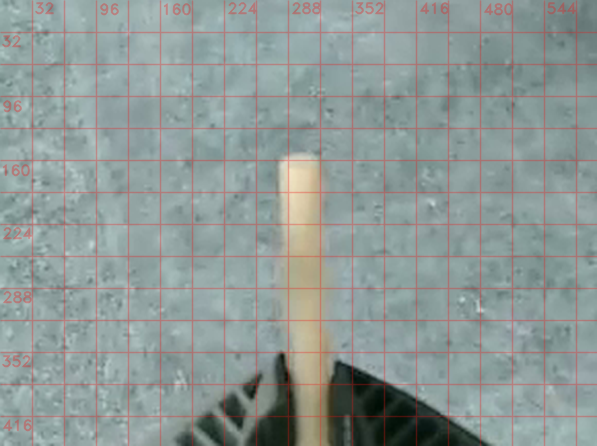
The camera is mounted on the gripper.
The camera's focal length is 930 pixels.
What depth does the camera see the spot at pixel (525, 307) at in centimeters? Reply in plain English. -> Its depth is about 26.4 cm.
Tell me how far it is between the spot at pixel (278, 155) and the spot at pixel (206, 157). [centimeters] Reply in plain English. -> Around 2.3 cm.
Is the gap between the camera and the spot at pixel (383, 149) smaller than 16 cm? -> Nope
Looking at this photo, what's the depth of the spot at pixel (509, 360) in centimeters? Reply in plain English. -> I'd say 26.6 cm.
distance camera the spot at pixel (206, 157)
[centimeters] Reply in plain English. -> I'd estimate 29.0 cm.
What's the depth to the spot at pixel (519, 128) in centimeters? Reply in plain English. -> 26.2 cm or so.
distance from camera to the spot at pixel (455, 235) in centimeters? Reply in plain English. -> Approximately 26.9 cm.
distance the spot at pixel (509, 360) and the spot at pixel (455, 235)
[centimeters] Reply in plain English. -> That's roughly 4.0 cm.
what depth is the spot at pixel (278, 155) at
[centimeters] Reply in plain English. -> Looks like 28.2 cm.
